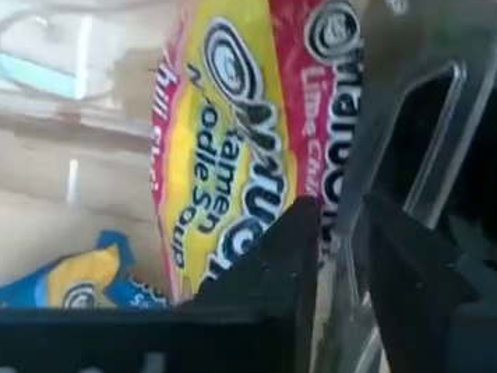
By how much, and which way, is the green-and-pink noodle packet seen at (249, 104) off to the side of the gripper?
Looks like 2.5 centimeters to the left.
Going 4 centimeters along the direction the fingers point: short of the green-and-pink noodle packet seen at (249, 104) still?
No.
